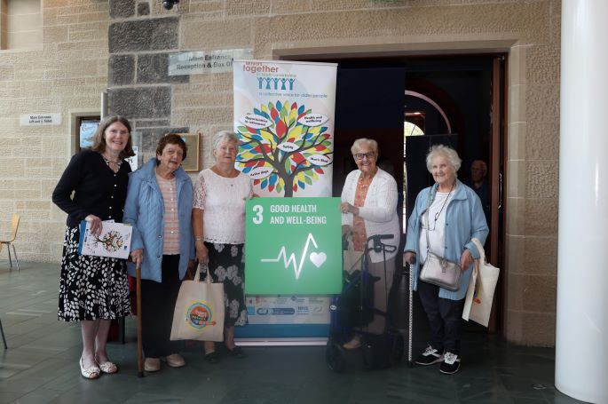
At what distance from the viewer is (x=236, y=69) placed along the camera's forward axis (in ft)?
11.4

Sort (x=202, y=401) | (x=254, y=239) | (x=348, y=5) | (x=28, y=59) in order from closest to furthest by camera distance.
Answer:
1. (x=202, y=401)
2. (x=254, y=239)
3. (x=348, y=5)
4. (x=28, y=59)

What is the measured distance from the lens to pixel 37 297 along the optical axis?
17.5 ft

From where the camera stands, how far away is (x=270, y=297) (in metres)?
3.58

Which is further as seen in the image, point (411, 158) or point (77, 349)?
point (411, 158)

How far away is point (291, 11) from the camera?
3992 mm

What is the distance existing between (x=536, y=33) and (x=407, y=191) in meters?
1.73

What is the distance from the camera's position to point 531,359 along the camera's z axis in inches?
134

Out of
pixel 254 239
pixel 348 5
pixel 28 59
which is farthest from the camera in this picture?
pixel 28 59

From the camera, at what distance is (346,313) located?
310 centimetres

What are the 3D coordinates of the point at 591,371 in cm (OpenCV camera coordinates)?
(151, 89, 264)

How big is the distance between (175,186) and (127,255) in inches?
19.6

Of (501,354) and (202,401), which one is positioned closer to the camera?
(202,401)

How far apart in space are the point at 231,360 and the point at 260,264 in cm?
68

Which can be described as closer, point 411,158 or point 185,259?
point 185,259

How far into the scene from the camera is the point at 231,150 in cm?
317

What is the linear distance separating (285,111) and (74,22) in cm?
541

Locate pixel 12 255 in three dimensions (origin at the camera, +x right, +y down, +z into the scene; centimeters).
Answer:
(-454, 83, 784)

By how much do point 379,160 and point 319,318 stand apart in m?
2.06

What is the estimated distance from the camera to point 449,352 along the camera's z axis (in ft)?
10.3

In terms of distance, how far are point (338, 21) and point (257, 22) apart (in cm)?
65

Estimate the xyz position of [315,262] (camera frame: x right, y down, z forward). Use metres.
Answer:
(0.07, 0.38, 3.20)

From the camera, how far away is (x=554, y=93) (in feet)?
12.0
